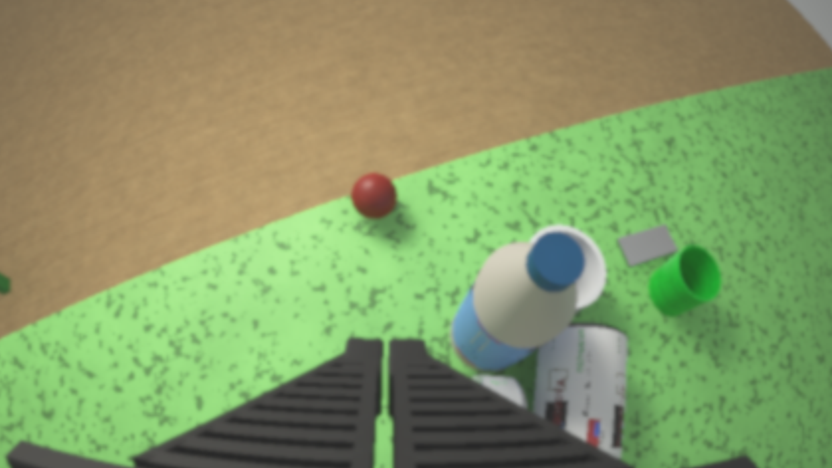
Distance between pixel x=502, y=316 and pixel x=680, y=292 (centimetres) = 22
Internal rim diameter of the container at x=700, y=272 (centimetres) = 5
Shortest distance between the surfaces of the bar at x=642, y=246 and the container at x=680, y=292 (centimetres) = 1
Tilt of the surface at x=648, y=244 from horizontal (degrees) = 0
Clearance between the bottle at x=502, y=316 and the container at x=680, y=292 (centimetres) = 14
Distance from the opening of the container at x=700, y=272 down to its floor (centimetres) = 5
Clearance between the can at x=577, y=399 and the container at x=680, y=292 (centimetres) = 8
